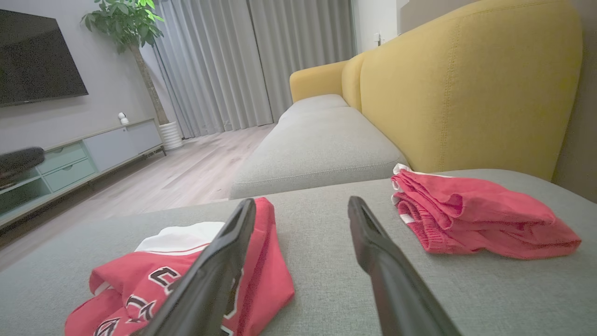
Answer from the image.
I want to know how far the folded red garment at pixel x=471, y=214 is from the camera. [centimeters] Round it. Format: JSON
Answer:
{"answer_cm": 23}
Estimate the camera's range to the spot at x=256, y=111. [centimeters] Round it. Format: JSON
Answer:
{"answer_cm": 381}
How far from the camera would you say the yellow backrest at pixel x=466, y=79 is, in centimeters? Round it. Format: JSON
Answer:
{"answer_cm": 47}
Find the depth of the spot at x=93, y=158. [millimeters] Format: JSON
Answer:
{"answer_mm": 2040}
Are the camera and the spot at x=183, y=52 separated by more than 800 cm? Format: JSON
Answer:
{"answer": false}
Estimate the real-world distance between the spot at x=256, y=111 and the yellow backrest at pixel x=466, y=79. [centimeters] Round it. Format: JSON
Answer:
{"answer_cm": 365}
